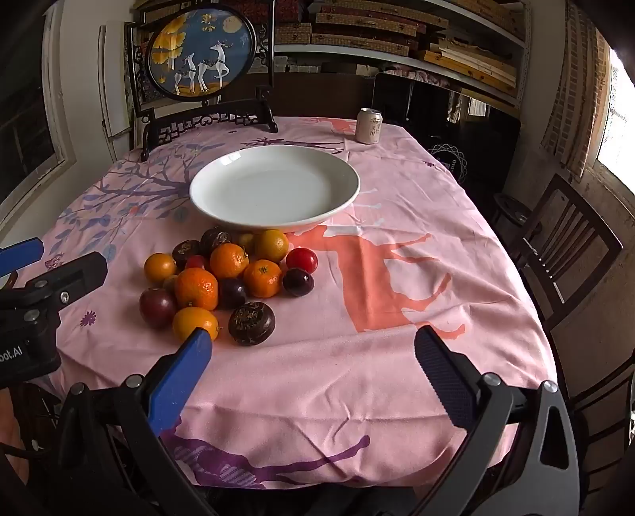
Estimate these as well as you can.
Is the pink tablecloth at (x=397, y=357) less than 5 in away from where the picture was taken? (Y/N) Answer: N
Please report how much more distance separates the camera from the spot at (x=148, y=141) than from the spot at (x=407, y=280). Use a full sentence. Answer: In this image, the spot at (x=148, y=141) is behind the spot at (x=407, y=280) by roughly 9.7 in.
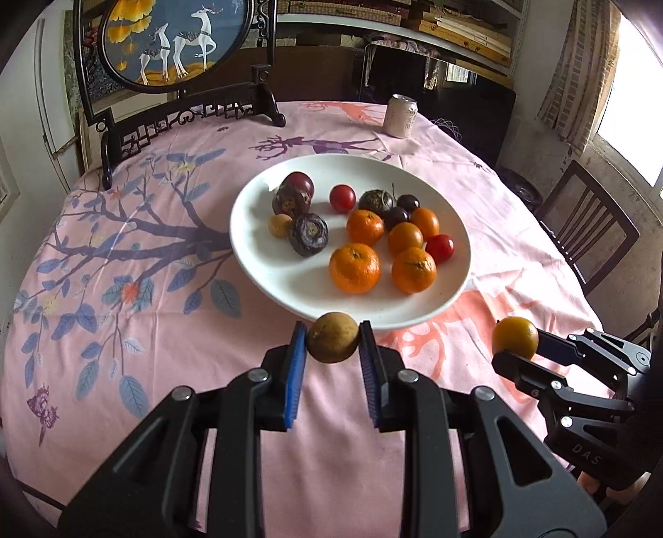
Is the spot at (x=201, y=355) less than 10 in away from where the picture was taken? (Y/N) Answer: Y
Please report how much more distance separates the camera from the spot at (x=199, y=334) than from the brownish-yellow fruit at (x=332, y=338). Use a full sentence. Answer: In this image, the spot at (x=199, y=334) is behind the brownish-yellow fruit at (x=332, y=338) by roughly 3.2 in.
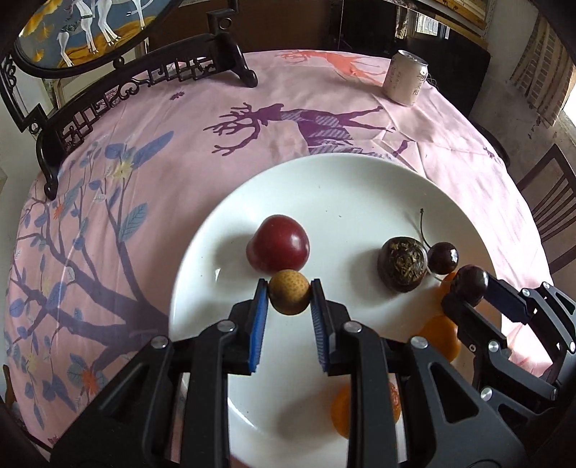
Is the white plate at (x=360, y=187) less than 3 in away from where the picture was taken? (Y/N) Answer: N
